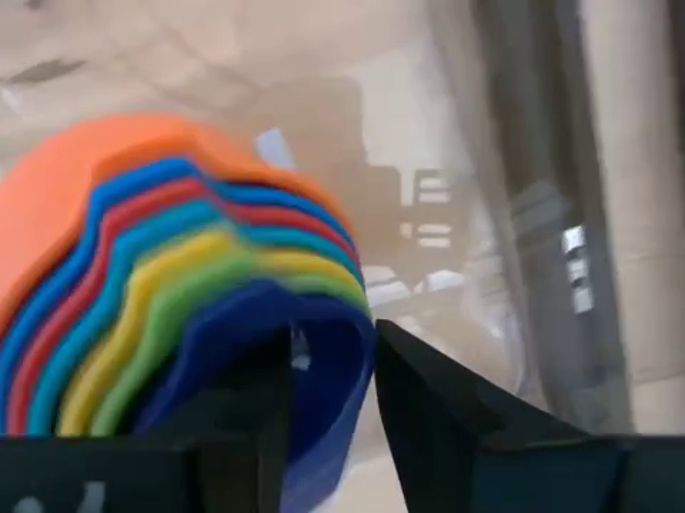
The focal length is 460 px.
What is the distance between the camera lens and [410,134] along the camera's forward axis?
15.6 cm

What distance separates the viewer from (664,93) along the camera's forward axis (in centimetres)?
15.6

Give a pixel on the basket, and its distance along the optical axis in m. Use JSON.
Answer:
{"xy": [484, 170], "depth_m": 0.161}

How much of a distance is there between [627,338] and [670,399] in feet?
0.103

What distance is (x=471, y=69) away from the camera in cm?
15.2

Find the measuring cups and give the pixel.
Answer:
[126,285]

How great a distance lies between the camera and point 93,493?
34 mm

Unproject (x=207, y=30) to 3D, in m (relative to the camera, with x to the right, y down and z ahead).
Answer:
(-0.043, -0.072, 0.144)

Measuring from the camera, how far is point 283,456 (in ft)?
0.269

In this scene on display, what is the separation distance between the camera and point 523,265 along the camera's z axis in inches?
6.59

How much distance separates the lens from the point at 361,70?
0.492 feet

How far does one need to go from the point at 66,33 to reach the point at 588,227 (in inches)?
6.92

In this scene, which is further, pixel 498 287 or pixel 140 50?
pixel 498 287

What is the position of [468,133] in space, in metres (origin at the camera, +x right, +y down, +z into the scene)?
(0.041, -0.041, 0.157)

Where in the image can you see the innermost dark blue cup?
(343, 342)

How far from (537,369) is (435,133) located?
0.314 ft

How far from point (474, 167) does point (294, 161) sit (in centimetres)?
6.0

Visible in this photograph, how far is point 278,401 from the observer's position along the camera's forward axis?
71 millimetres

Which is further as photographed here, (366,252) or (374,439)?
(374,439)

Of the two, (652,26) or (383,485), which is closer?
(652,26)
